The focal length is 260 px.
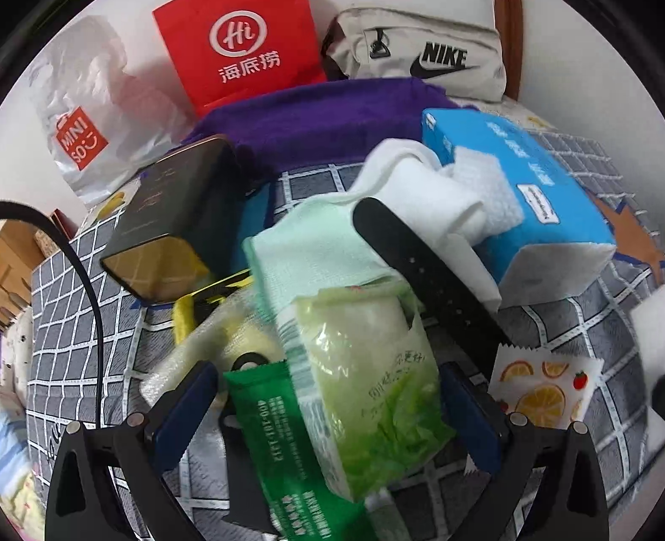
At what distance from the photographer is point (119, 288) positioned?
6.96 inches

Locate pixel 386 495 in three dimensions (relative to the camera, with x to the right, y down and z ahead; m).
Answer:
(0.025, 0.098, 0.081)

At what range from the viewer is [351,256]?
0.397 feet

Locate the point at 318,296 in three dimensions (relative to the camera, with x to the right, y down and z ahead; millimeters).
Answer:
(-5, 9, 89)

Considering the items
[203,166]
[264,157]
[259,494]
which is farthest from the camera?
[264,157]

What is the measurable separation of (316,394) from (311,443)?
0.027 metres

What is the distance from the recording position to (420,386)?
8.4 centimetres

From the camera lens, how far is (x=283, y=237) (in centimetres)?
13.6

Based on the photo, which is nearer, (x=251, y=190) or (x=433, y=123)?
(x=433, y=123)

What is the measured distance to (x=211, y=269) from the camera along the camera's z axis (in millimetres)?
139

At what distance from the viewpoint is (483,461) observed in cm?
5.5

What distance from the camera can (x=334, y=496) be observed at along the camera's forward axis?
0.244 ft

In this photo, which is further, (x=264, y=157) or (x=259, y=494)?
(x=264, y=157)

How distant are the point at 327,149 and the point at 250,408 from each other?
0.205 m

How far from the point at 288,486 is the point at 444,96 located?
1.270 feet

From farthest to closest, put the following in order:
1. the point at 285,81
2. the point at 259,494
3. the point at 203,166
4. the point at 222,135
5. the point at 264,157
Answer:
1. the point at 285,81
2. the point at 264,157
3. the point at 222,135
4. the point at 203,166
5. the point at 259,494

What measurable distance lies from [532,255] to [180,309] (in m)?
0.171

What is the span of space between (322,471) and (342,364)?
0.043m

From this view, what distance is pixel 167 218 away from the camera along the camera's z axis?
4.66 inches

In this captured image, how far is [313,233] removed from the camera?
13.1cm

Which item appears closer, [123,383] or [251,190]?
[123,383]

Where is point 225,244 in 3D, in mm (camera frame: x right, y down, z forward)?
(-70, -18, 162)

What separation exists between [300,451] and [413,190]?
11.8 cm
